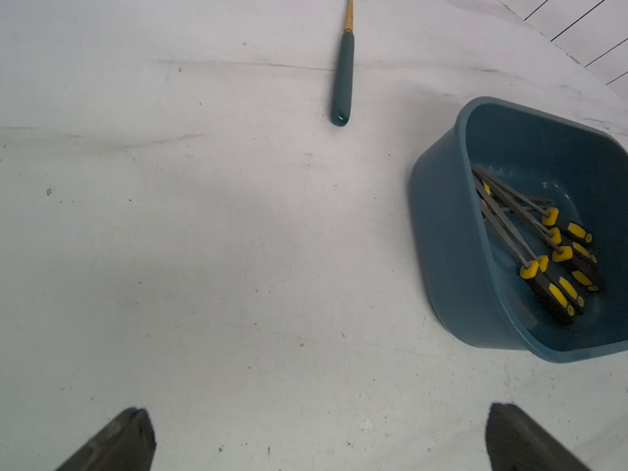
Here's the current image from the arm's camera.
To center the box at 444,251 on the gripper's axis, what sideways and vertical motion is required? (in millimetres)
right: 87 and down: 34
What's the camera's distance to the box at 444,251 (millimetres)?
230
